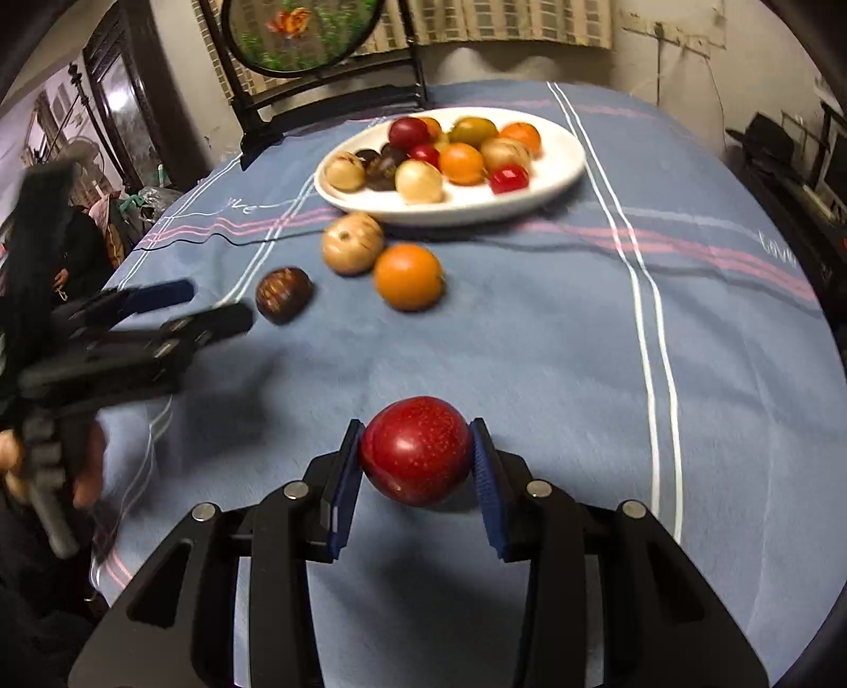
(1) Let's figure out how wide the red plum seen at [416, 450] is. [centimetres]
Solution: About 3.6 cm
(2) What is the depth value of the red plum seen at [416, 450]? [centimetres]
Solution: About 9.3 cm
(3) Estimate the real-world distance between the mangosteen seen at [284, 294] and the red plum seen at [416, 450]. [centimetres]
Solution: About 15.4 cm
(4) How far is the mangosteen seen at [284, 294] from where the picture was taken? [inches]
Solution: About 7.9 in
